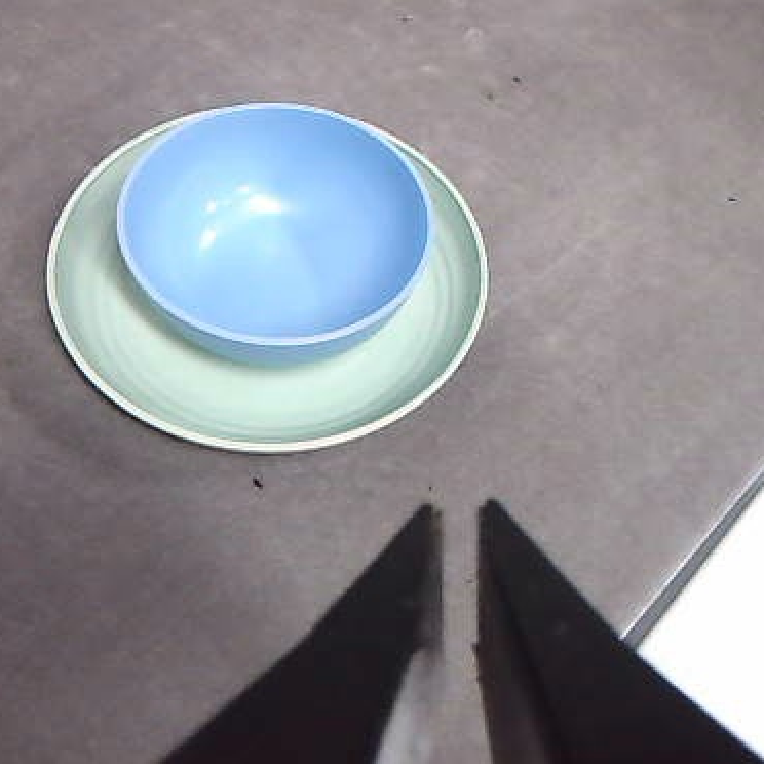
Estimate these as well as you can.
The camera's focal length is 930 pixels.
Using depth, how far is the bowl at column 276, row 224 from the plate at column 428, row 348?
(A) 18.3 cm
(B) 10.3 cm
B
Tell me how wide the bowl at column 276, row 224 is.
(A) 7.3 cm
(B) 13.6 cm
B
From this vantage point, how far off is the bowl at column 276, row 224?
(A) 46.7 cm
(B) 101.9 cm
A
